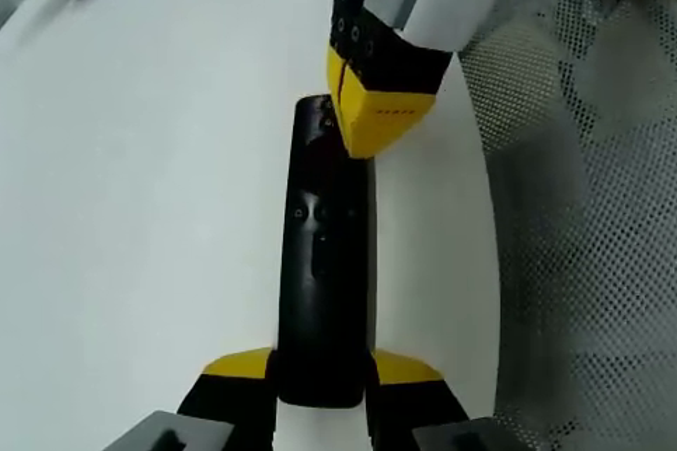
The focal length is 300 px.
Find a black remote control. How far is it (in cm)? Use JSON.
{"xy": [321, 264], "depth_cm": 12.6}
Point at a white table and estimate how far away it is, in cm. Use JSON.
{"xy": [114, 193], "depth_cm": 15.1}
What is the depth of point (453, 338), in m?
0.125
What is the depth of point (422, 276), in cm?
13.6
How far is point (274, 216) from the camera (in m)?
0.147
